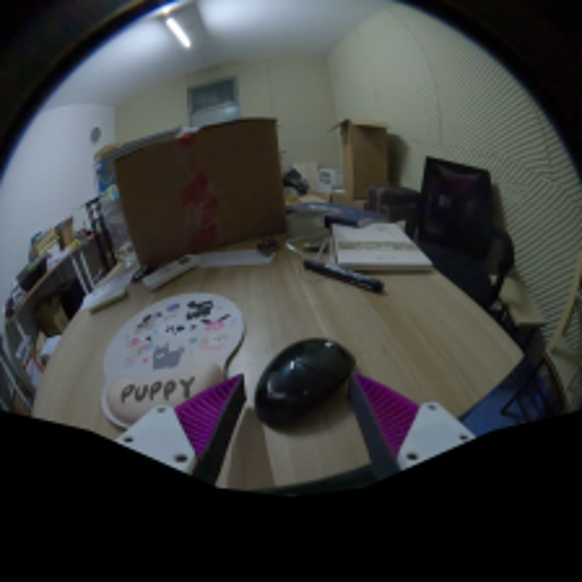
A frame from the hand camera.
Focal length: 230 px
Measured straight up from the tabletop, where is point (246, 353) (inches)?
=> Its height is 0.0 inches.
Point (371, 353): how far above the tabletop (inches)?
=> Its height is 0.0 inches.
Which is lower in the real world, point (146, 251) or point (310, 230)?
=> It's point (310, 230).
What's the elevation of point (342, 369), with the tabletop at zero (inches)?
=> It's 1.0 inches up.
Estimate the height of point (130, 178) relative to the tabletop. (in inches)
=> Its height is 9.8 inches.
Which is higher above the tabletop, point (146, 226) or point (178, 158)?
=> It's point (178, 158).
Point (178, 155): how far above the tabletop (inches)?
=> Its height is 10.2 inches.
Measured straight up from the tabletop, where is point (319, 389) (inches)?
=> Its height is 1.0 inches.
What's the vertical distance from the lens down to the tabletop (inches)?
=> It's 7.4 inches up.
